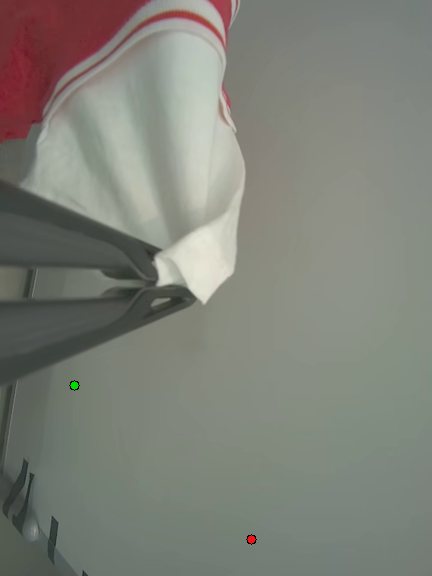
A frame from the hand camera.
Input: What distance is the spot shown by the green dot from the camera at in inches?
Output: 17.5
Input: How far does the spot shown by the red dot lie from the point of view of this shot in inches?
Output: 10.3
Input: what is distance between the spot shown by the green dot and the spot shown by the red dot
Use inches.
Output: 12.3
